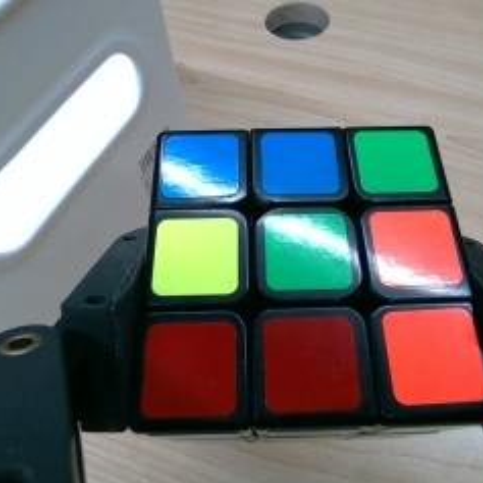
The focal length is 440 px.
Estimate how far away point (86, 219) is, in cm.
17.2
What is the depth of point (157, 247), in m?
0.080
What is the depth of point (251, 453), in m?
0.187
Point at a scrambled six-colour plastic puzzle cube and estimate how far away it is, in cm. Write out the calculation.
Position in the image: (308, 331)
Edges: (147, 285), (465, 279)
Apparent size = √((465 - 147)² + (285 - 279)²) = 318 px
True size ≈ 5.5 cm
Distance = focal length · true size / apparent size = 440 · 5.5 / 318 = 7.6 cm
